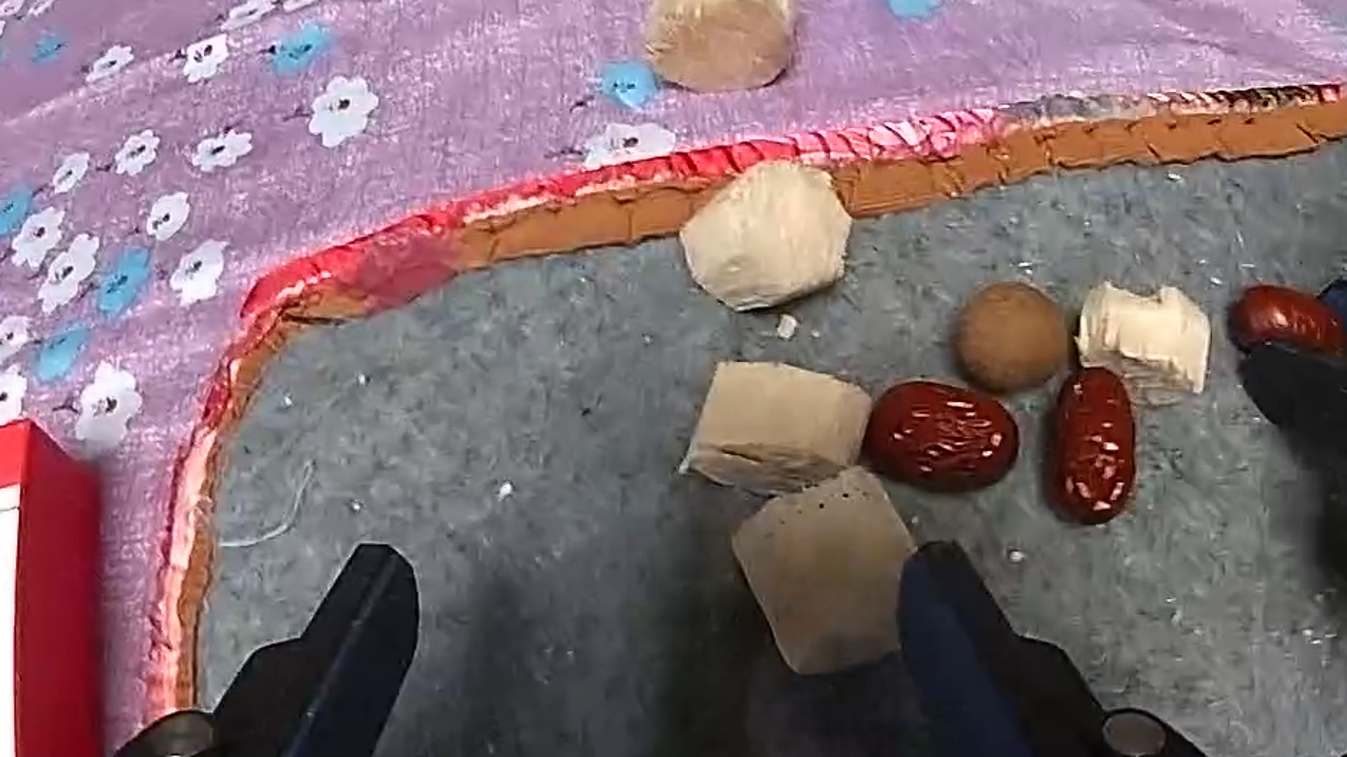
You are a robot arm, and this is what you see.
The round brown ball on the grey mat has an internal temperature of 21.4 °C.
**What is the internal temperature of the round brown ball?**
The internal temperature of the round brown ball is 21.4 °C.

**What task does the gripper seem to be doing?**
It seems to be picking up or sorting the small items scattered on the grey mat.

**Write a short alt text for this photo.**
A dark two-fingered gripper hovers over a grey mat scattered with pale chunks, wrinkled red date-like fruits and a brown ball.

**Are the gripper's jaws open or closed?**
Open

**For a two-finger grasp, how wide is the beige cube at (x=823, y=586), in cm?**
around 2.7 cm

